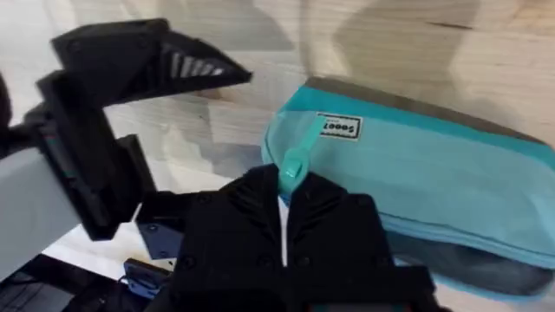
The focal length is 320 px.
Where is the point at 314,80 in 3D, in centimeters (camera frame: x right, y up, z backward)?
(2.9, 6.2, -27.8)

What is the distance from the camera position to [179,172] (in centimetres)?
37.8

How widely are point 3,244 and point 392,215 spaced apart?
225 millimetres

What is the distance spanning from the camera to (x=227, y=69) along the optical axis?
0.192 m

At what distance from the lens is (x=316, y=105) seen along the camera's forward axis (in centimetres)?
22.8

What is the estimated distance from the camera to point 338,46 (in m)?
0.258

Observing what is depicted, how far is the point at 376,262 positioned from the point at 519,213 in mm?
147

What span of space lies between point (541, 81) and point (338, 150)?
0.155 metres

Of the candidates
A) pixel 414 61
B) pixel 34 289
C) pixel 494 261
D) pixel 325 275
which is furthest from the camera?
pixel 34 289

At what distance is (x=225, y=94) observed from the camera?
12.26 inches

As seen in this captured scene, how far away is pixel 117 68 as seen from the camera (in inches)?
6.75

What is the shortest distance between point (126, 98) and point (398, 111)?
0.179 meters

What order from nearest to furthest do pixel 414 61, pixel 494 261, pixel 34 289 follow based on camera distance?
1. pixel 494 261
2. pixel 414 61
3. pixel 34 289

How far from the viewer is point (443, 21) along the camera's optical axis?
22.8cm

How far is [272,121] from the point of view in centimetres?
22.4

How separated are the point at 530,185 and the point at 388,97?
11.5 cm

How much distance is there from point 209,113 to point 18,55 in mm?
252

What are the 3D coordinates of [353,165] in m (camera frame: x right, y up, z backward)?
(0.048, -0.009, -0.213)

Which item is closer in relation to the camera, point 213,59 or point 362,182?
point 213,59

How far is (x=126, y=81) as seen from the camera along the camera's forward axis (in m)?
0.175

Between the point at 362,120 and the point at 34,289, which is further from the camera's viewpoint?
the point at 34,289

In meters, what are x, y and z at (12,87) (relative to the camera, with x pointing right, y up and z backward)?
(-0.341, 0.082, -0.402)

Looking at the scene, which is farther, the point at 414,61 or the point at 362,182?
the point at 414,61
